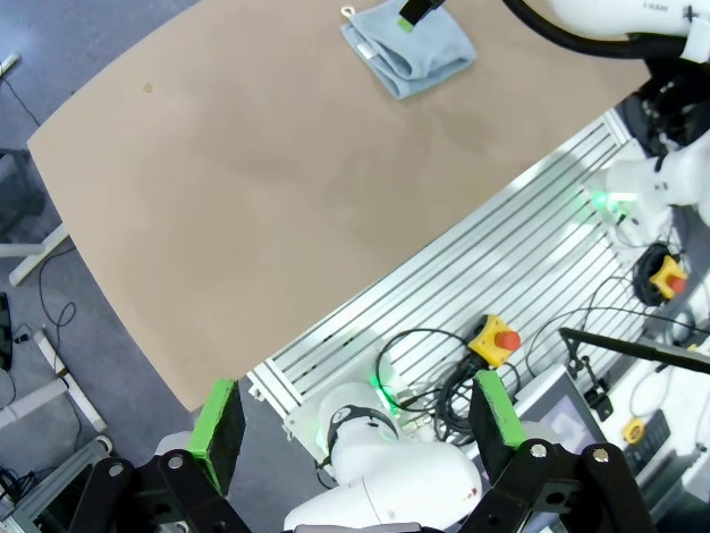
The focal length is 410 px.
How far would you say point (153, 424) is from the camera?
1.480m

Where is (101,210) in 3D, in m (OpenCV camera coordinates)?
(-0.428, -0.097, 0.603)

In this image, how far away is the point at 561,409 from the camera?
2.581 feet

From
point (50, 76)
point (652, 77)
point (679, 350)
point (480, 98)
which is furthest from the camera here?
point (652, 77)

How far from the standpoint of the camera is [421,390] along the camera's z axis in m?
0.808

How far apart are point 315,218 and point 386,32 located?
0.355m

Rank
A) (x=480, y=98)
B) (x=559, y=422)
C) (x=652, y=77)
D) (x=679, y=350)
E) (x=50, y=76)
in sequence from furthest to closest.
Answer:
1. (x=652, y=77)
2. (x=50, y=76)
3. (x=559, y=422)
4. (x=480, y=98)
5. (x=679, y=350)

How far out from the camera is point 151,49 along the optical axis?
23.72 inches

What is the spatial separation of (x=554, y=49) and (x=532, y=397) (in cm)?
71.7

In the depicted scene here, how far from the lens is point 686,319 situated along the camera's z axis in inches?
33.35

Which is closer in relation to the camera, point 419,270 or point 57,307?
point 419,270

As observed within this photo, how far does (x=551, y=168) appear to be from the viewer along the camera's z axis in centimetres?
82.7

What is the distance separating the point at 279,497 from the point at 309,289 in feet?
4.365

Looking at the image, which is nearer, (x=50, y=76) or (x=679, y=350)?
(x=679, y=350)

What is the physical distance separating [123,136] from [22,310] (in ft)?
4.562

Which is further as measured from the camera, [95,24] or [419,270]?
[95,24]

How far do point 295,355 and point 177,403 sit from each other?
99.8cm

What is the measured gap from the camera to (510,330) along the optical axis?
0.755 m

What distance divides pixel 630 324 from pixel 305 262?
0.813m

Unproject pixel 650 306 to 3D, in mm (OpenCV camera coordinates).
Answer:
(765, 100, 872)

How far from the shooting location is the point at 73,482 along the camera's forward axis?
3.893 ft

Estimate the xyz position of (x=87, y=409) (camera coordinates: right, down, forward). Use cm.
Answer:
(-112.7, 59.9, 140.8)

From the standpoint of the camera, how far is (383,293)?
795 mm
